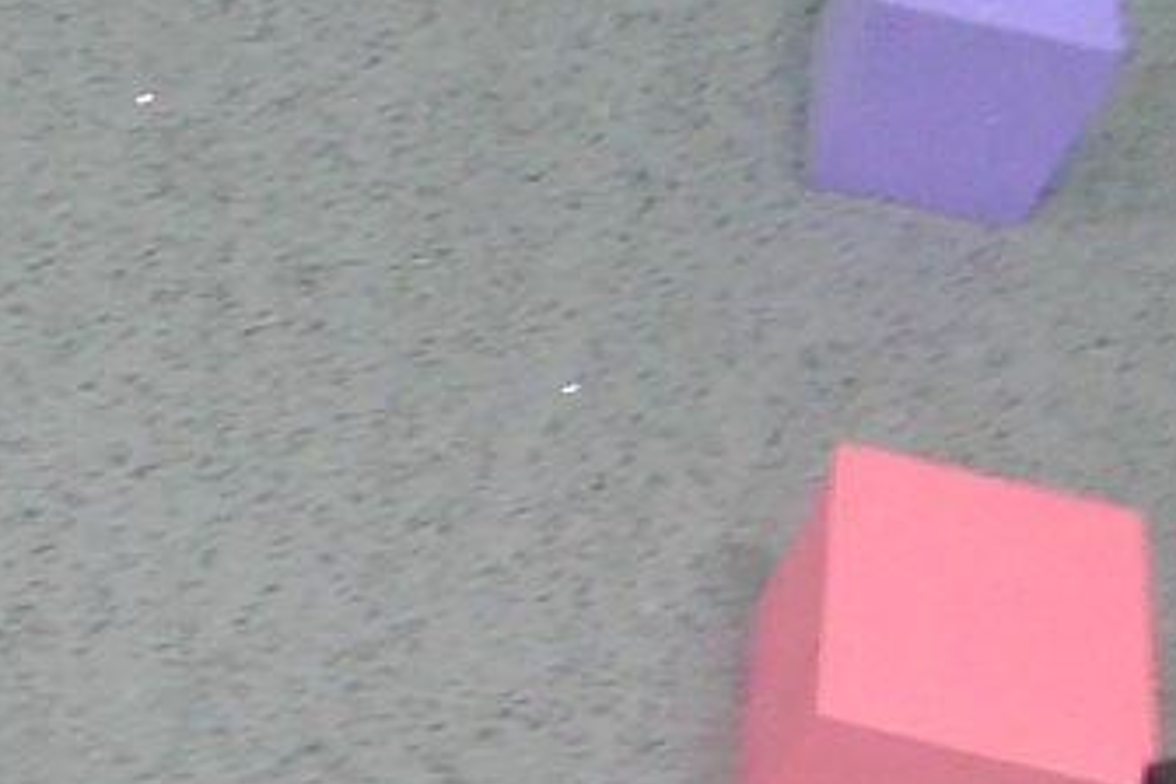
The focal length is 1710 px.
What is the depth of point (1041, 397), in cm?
41.8
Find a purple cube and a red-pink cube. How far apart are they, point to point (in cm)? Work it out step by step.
Purple cube: at (971, 26), depth ≈ 40.4 cm
Red-pink cube: at (950, 701), depth ≈ 29.1 cm
Gap in the image plane ≈ 14.9 cm
Depth gap = 40.4 − 29.1 = 11.3 cm
Total distance = √(gap in the image plane² + depth gap²) = √(14.9² + 11.3²) = 18.7 cm
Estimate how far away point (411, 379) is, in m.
0.391
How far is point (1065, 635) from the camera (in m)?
0.302
